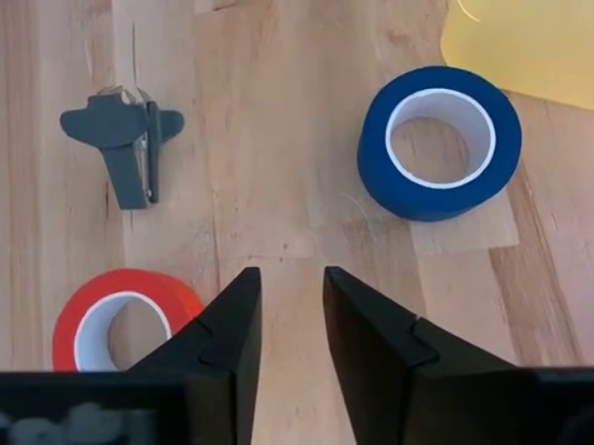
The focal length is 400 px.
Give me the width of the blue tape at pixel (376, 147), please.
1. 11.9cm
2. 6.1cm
2.
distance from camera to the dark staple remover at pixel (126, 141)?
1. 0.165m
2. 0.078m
1.
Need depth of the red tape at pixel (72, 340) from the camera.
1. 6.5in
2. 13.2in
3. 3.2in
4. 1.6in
1.
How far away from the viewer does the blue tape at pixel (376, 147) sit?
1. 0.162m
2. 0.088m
1.
